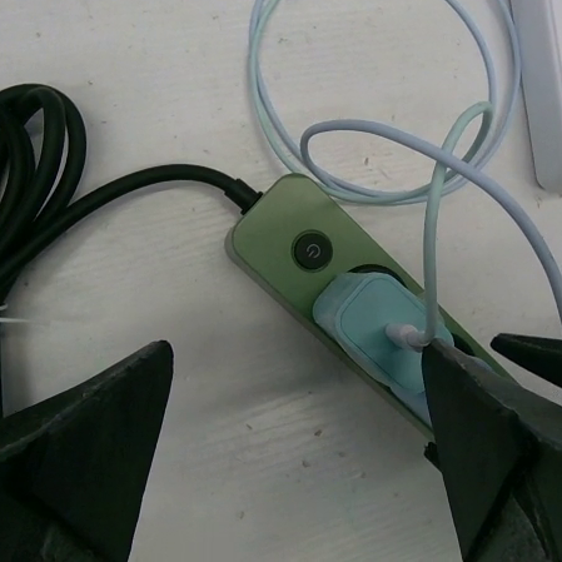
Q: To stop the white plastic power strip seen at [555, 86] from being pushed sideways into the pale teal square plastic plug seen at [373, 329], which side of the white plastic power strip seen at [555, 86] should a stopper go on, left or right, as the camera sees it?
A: Left
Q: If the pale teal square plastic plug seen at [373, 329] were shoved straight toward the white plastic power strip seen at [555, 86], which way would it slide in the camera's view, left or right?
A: Right
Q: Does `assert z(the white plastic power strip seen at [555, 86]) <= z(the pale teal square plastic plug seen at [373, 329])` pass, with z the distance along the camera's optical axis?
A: No
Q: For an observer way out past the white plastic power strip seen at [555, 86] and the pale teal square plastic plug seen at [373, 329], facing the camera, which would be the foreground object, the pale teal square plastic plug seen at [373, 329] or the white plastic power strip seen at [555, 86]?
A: The white plastic power strip
